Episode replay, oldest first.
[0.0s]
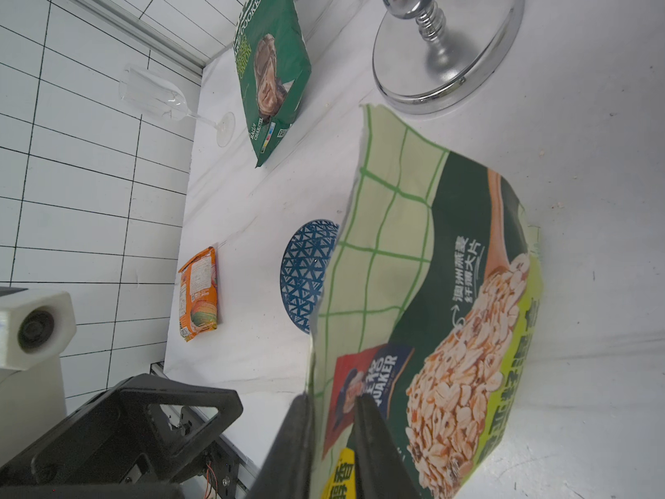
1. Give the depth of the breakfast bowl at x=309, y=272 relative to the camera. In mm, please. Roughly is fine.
309 mm
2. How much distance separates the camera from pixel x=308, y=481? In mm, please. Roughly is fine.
70 mm
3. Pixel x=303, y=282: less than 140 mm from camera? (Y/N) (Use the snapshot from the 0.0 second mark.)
N
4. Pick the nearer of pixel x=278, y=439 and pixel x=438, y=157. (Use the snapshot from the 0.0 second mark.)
pixel x=278, y=439
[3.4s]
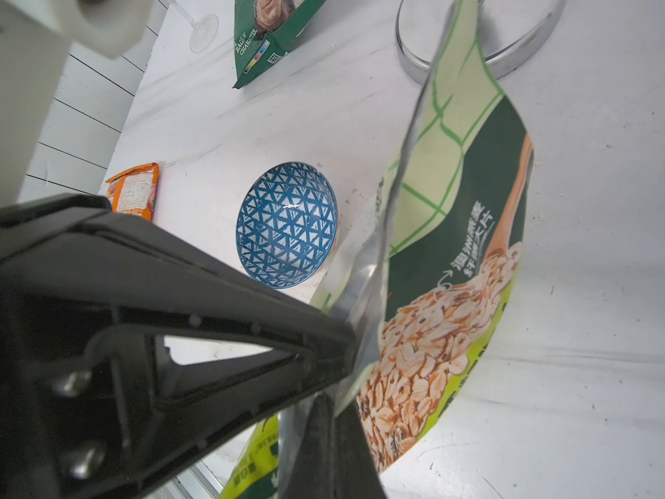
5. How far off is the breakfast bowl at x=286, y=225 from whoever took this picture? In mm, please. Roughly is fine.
307 mm
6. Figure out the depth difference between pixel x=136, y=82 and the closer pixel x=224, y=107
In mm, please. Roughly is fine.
145 mm
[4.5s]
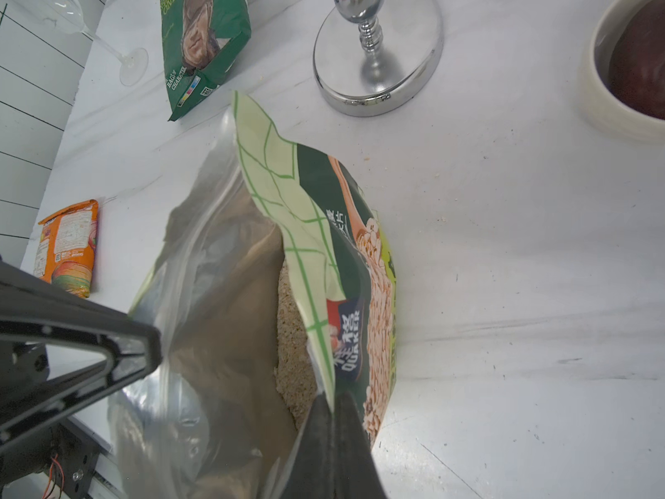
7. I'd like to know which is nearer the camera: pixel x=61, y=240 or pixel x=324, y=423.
pixel x=324, y=423
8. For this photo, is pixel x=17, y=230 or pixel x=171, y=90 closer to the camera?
pixel x=171, y=90
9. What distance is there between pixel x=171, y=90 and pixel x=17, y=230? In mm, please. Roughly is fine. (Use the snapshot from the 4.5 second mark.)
430 mm
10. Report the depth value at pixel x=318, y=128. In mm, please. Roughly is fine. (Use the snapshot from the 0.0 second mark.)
416 mm
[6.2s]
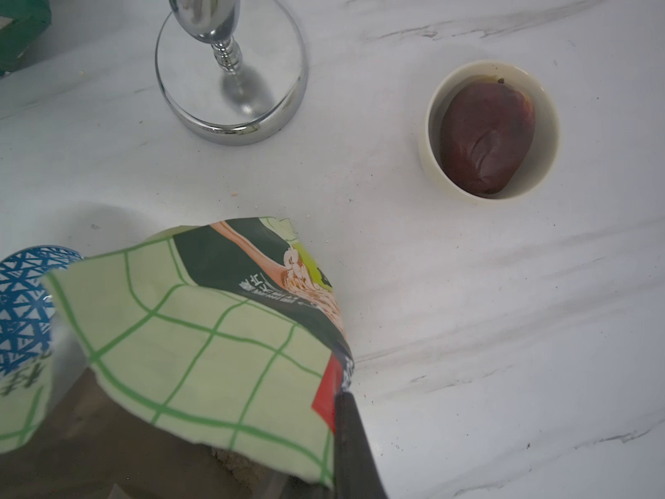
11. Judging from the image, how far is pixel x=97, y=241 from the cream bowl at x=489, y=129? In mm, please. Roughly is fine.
369 mm
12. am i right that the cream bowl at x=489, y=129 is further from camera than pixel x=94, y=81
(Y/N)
N
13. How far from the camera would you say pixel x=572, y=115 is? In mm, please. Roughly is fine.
302 mm
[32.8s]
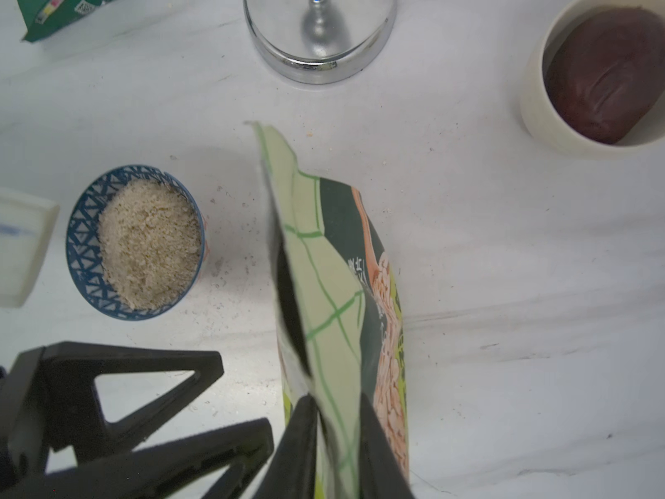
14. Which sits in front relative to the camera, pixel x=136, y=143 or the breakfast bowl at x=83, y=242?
the breakfast bowl at x=83, y=242
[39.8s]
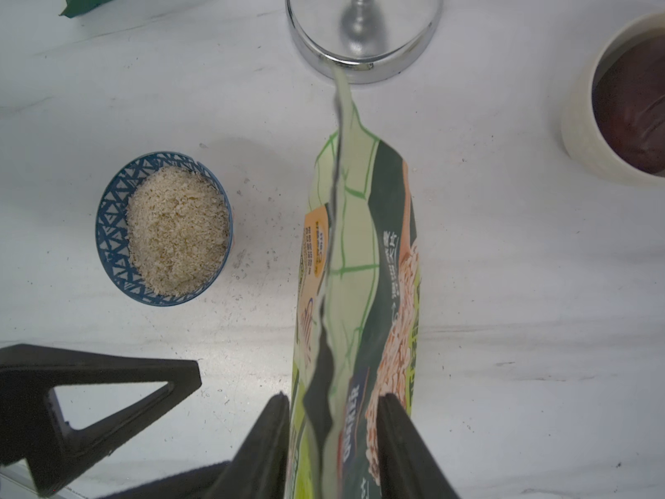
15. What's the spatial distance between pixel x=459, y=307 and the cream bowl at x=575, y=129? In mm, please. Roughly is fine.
160 mm
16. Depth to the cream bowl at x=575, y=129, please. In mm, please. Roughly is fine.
213 mm
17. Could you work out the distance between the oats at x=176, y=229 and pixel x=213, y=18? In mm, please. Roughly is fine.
220 mm
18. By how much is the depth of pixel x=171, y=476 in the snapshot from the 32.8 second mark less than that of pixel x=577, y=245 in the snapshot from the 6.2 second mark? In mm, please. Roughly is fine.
194 mm
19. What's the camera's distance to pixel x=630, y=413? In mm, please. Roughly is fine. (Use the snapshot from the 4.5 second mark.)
209 mm
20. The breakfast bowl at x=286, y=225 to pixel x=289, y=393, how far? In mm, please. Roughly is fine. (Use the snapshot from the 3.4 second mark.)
241 mm
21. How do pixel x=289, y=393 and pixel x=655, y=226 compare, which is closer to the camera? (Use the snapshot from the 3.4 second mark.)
pixel x=289, y=393
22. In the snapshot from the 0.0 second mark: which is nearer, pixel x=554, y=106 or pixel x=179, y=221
pixel x=554, y=106
